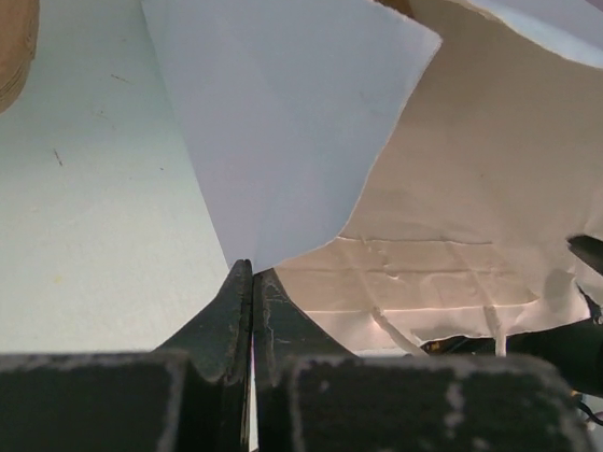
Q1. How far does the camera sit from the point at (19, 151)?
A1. Approximately 10.3 inches.

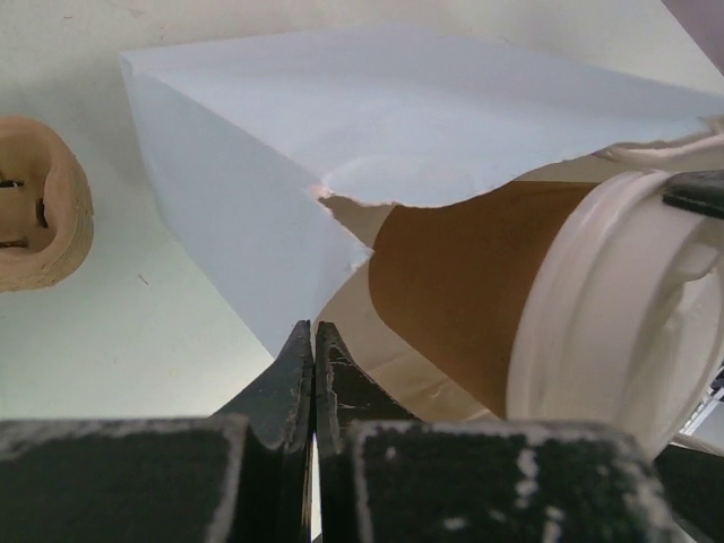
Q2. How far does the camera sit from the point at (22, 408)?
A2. Approximately 12.8 inches.

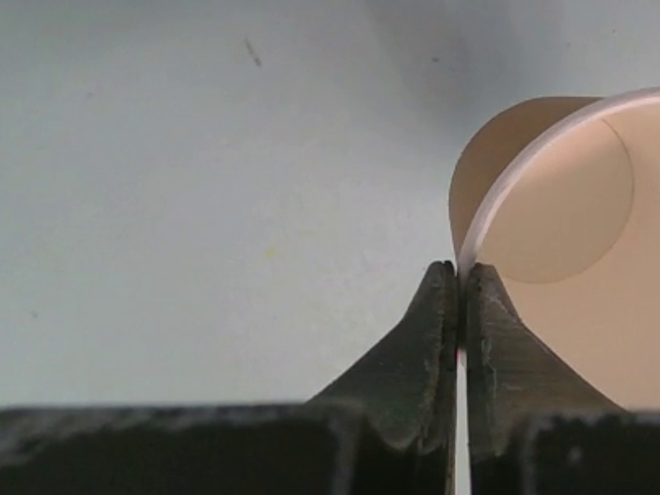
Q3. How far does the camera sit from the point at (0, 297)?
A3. Approximately 11.3 inches.

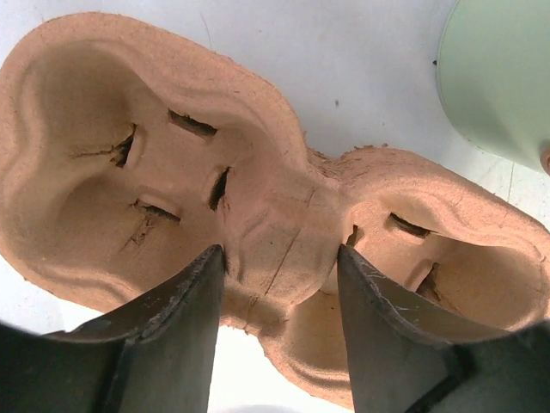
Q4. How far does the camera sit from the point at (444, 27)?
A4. Approximately 6.7 inches.

